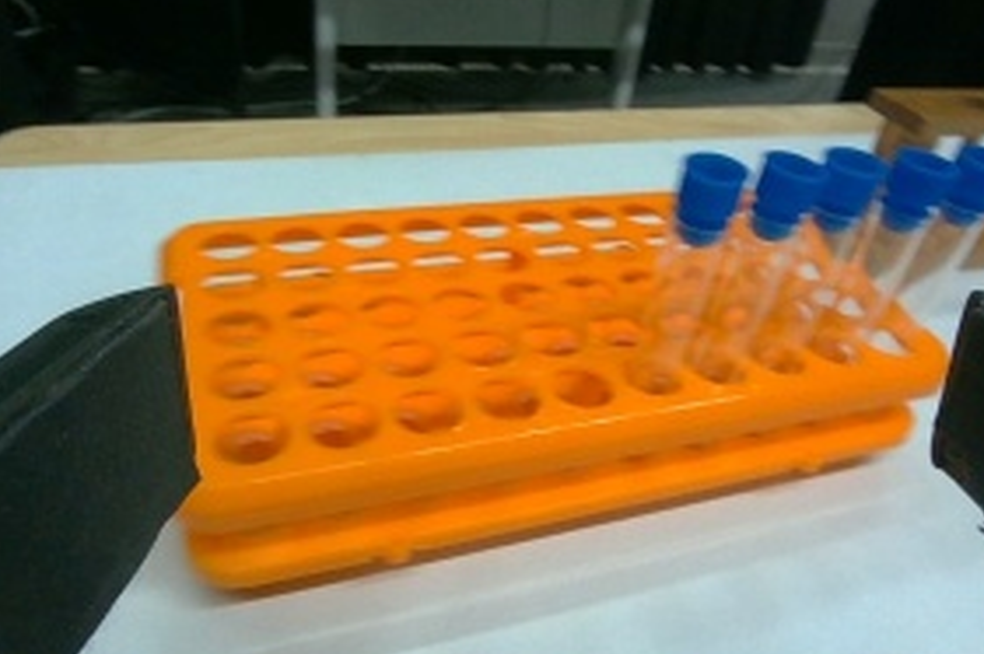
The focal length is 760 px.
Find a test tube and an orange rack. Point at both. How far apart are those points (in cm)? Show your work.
Test tube: at (716, 173), depth: about 19.1 cm
Orange rack: at (425, 421), depth: about 20.3 cm
Difference across the image: about 9.8 cm
Depth difference = 20.3 - 19.1 = 1.2 cm
Straight-line distance = sqrt(difference across the image^2 + depth difference^2) = sqrt(9.8^2 + 1.2^2) = 9.9 cm
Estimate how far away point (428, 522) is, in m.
0.206
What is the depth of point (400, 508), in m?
0.204
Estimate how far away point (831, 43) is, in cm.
273.0
